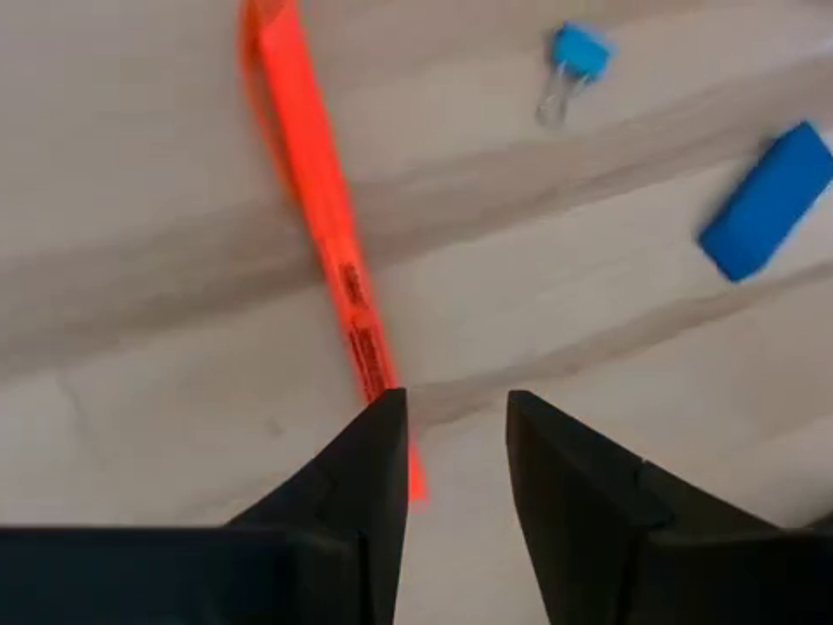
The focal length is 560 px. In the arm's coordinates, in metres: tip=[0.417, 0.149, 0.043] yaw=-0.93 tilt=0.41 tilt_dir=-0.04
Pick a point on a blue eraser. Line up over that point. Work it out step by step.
Blue eraser: at (771, 174)
Spot straight below the gripper: (396, 376)
Gap right in the image ≈ 0.114 m
Gap up in the image ≈ 0.058 m
Image right, in the arm's axes = (cos(yaw), sin(yaw)) = (cos(-0.93), sin(-0.93)) = (0.598, -0.802)
Image up, in the arm's axes = (-sin(yaw), cos(yaw)) = (0.802, 0.598)
Move = gap right × image right + gap up × image up = 0.114 × (0.598, -0.802) + 0.058 × (0.802, 0.598) = (0.115, -0.057) m
Goal = tip + move = (0.417, 0.149) + (0.115, -0.057) = (0.532, 0.092) m
Distance to move = √(0.115² + (-0.057)²) = 0.128 m
Already lined up (within 0.02 m)? 0.128 ≥ 0.02, so no
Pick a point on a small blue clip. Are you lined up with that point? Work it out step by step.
Small blue clip: at (577, 52)
Spot straight below the gripper: (396, 376)
Gap right in the image ≈ 0.048 m
Gap up in the image ≈ 0.088 m
Image right, in the arm's axes = (cos(yaw), sin(yaw)) = (cos(-0.93), sin(-0.93)) = (0.598, -0.802)
Image up, in the arm's axes = (-sin(yaw), cos(yaw)) = (0.802, 0.598)
Move = gap right × image right + gap up × image up = 0.048 × (0.598, -0.802) + 0.088 × (0.802, 0.598) = (0.099, 0.014) m
Goal = tip + move = (0.417, 0.149) + (0.099, 0.014) = (0.516, 0.163) m
Distance to move = √(0.099² + 0.014²) = 0.100 m
Lined up (within 0.02 m)? 0.100 ≥ 0.02, so no
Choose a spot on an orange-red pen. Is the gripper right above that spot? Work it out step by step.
Orange-red pen: at (320, 207)
Spot straight below the gripper: (396, 376)
Gap right in the image ≈ -0.021 m
Gap up in the image ≈ 0.043 m
Image right, in the arm's axes = (cos(yaw), sin(yaw)) = (cos(-0.93), sin(-0.93)) = (0.598, -0.802)
Image up, in the arm's axes = (-sin(yaw), cos(yaw)) = (0.802, 0.598)
Move = gap right × image right + gap up × image up = -0.021 × (0.598, -0.802) + 0.043 × (0.802, 0.598) = (0.022, 0.043) m
Goal = tip + move = (0.417, 0.149) + (0.022, 0.043) = (0.439, 0.192) m
Distance to move = √(0.022² + 0.043²) = 0.048 m
Lined up (within 0.02 m)? 0.048 ≥ 0.02, so no
